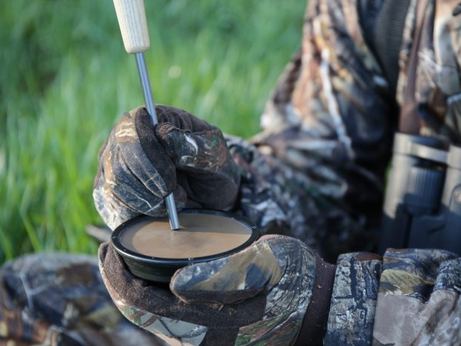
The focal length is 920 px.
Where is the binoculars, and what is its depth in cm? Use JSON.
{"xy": [441, 198], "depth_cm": 77.5}
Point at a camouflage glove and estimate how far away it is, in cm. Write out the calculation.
Pixel: (230, 301)
Opposite edges: (117, 305), (329, 296)
Size in pixels = √((329 − 117)² + (305 − 296)²) = 212 px
Real size ≈ 14.7 cm
Depth = focal length × real size / size in pixels = 920 × 14.7 / 212 = 63.8 cm
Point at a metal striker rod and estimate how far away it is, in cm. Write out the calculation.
Pixel: (152, 116)
Opposite edges: (139, 52), (175, 229)
Size in pixels = √((175 − 139)² + (229 − 52)²) = 181 px
Real size ≈ 12.9 cm
Depth = focal length × real size / size in pixels = 920 × 12.9 / 181 = 65.6 cm
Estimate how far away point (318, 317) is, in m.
0.67
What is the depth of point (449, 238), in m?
0.77
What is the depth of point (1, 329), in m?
0.78
